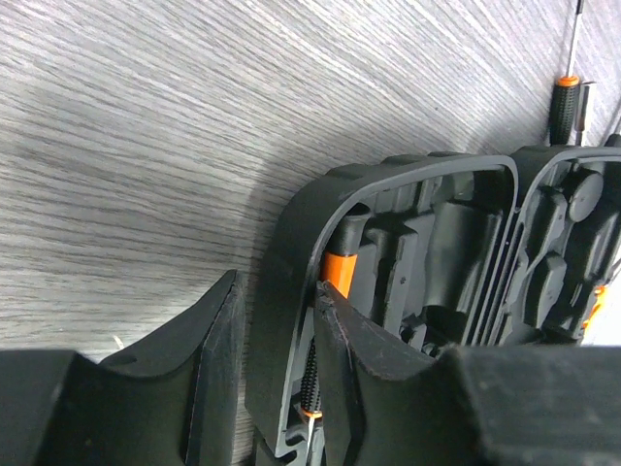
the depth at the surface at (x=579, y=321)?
about 13.0 in
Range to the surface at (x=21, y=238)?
about 4.2 in
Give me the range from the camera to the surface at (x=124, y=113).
about 4.4 in
